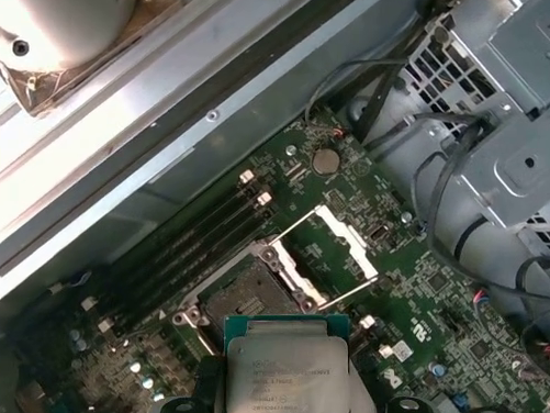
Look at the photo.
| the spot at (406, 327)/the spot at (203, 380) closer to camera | The spot at (203, 380) |
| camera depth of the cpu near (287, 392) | 0.153m |
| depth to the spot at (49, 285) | 0.276m |
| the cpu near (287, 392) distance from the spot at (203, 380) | 0.033m |
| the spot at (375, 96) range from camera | 0.346m |
